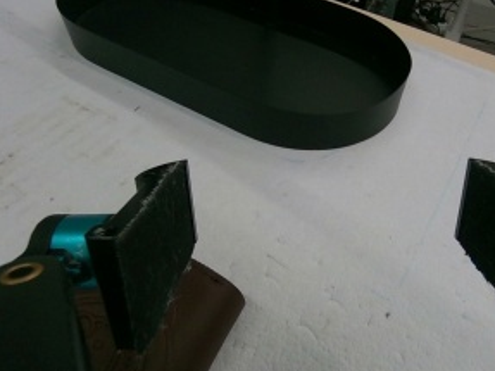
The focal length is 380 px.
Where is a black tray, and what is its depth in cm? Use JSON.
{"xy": [281, 64], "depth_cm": 30.8}
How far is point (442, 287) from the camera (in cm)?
18.9
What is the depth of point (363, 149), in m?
0.25
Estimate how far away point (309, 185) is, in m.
0.23
